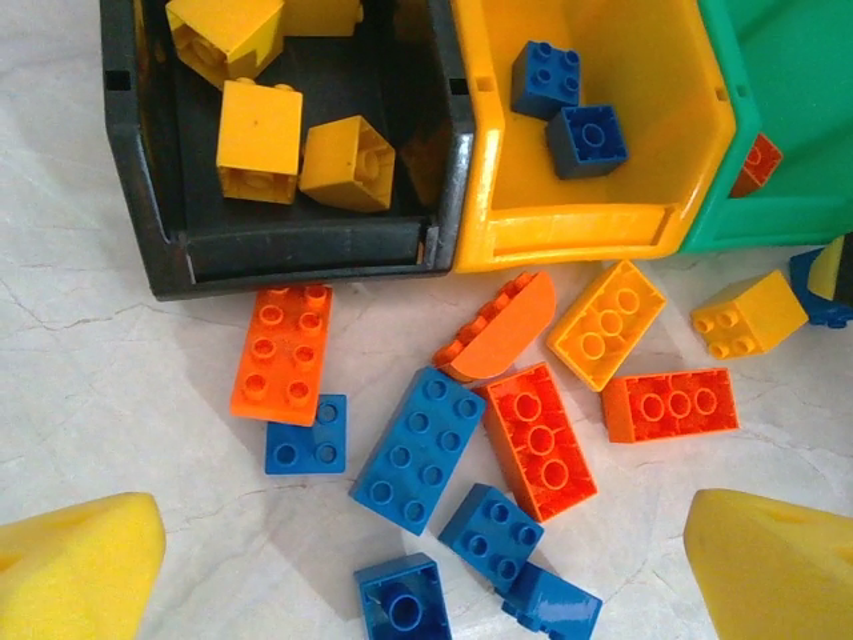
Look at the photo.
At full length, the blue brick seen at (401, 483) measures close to 63 millimeters.
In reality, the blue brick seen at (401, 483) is 33 millimeters wide.
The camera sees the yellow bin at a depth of 253 millimeters.
